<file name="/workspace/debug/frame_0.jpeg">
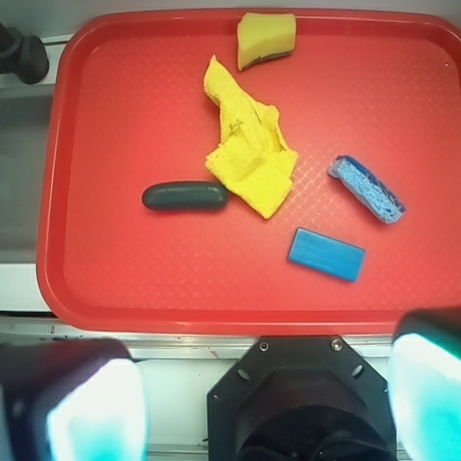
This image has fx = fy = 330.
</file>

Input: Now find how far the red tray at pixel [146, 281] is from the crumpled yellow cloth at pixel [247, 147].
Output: 14.4 centimetres.
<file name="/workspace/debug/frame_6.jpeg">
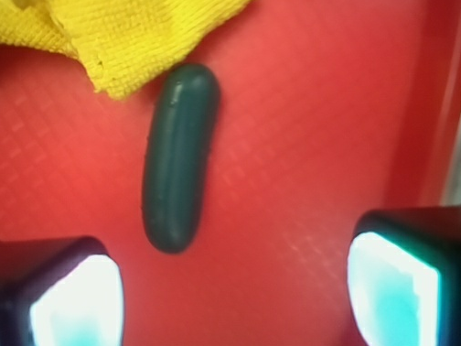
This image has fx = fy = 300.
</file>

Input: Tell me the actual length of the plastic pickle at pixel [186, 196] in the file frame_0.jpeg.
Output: 7.3 centimetres.
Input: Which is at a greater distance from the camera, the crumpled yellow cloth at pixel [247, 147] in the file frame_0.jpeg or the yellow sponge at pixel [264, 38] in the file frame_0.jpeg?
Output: The yellow sponge.
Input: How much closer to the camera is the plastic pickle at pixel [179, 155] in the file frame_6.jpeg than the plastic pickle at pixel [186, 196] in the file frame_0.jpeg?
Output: 16.3 centimetres.
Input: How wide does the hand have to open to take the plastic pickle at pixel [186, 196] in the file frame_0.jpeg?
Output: 2.5 centimetres.
